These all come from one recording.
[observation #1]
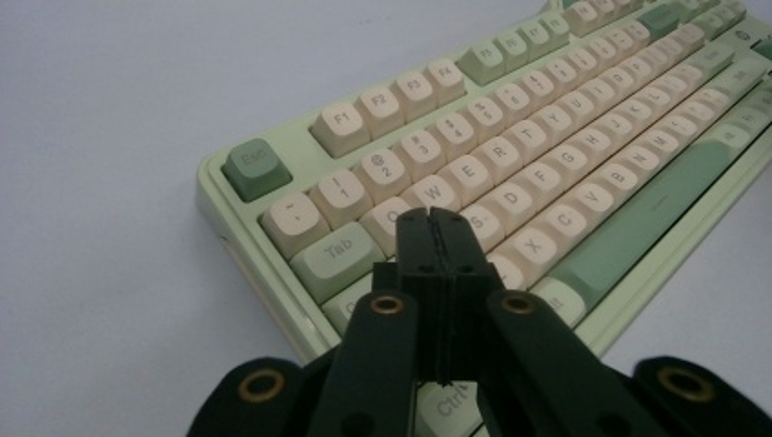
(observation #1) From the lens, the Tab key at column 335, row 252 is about 0.129 m away.
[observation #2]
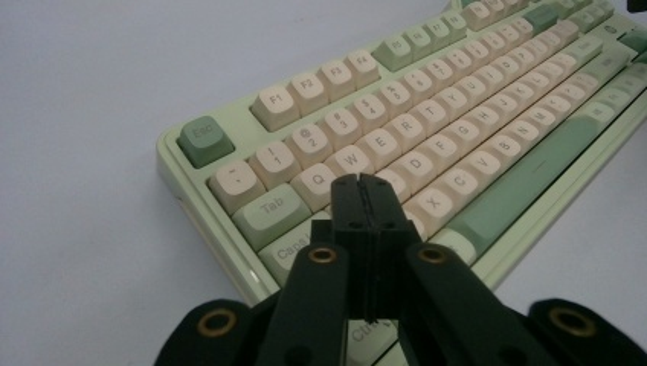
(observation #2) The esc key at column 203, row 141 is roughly 0.020 m across.
